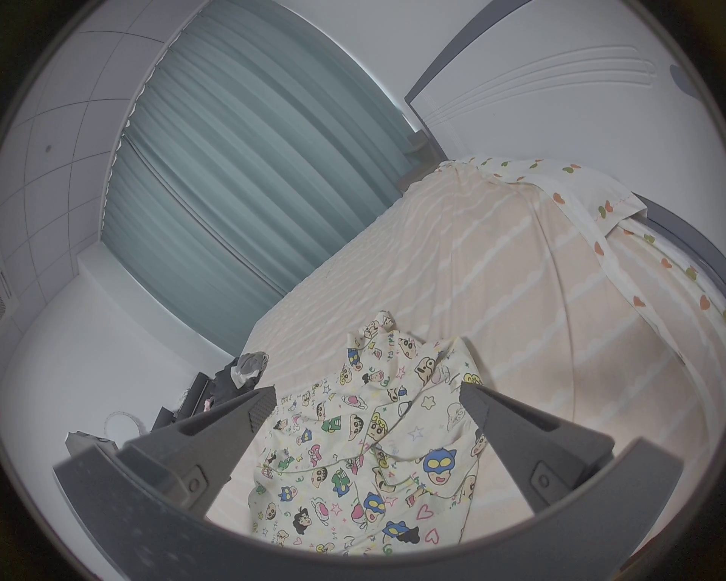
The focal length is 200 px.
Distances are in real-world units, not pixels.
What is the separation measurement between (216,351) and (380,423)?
297.0cm

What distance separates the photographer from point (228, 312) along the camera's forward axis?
2.011 metres

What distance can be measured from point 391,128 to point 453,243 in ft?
4.259

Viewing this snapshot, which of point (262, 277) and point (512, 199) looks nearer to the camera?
point (512, 199)

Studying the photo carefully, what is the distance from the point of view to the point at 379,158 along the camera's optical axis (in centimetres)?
127.5

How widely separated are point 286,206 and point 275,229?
219mm

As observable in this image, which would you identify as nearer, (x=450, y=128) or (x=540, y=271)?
(x=540, y=271)

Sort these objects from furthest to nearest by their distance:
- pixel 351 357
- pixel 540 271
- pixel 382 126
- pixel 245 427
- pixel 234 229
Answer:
1. pixel 234 229
2. pixel 382 126
3. pixel 351 357
4. pixel 540 271
5. pixel 245 427

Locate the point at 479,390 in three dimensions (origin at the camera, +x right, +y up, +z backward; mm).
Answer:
(52, -44, -73)

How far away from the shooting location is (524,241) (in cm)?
25.1

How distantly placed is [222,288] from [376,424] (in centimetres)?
215.3

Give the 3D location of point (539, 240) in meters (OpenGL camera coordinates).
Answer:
(0.271, 0.077, -0.230)

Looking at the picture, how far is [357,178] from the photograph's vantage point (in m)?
1.310

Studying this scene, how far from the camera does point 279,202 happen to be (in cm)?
137.1

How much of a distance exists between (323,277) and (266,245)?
811mm

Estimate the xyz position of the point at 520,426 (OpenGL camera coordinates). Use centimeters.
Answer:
(5.4, -4.6, -4.7)

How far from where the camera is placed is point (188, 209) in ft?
4.268

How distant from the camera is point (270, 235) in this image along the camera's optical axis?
5.002 ft

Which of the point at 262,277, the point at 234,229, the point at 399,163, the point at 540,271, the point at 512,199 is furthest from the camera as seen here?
the point at 262,277

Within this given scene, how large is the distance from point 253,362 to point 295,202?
115.3cm

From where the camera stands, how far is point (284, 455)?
38.3cm

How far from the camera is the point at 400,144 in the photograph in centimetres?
119.6

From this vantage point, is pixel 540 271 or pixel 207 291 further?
pixel 207 291
